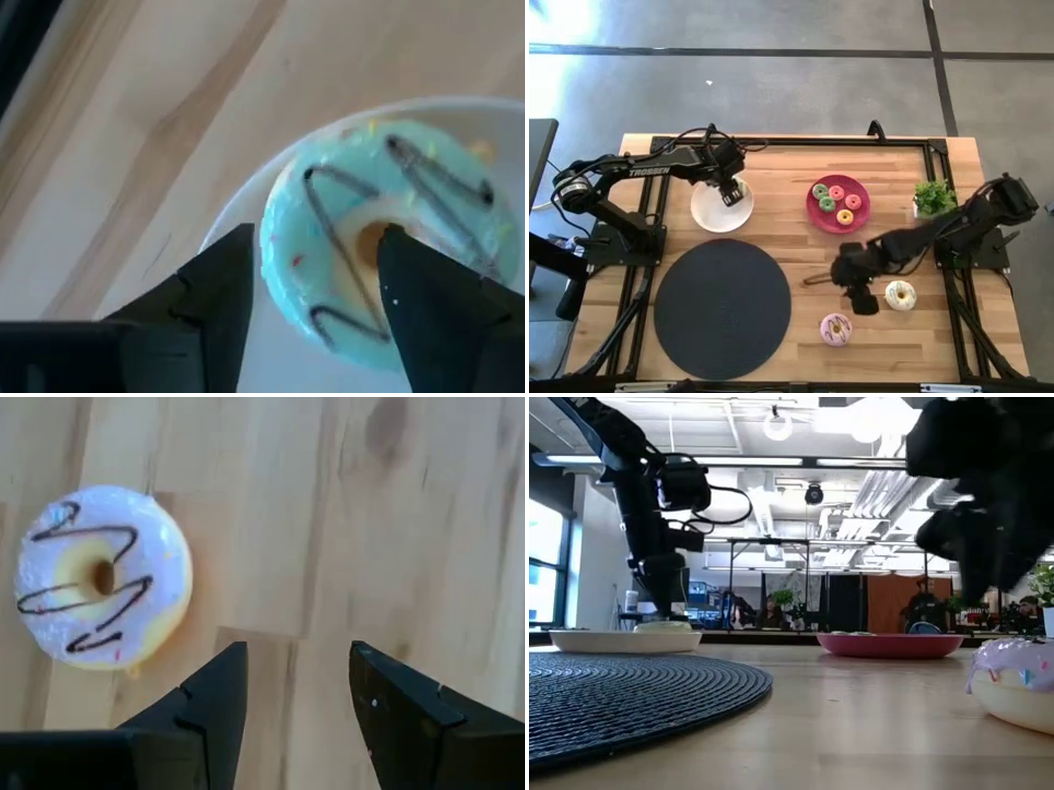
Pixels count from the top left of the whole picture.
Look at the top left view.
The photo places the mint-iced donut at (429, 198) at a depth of 3.9in.
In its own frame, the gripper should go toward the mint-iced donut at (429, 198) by 1.0in to the right and 0.6in up.
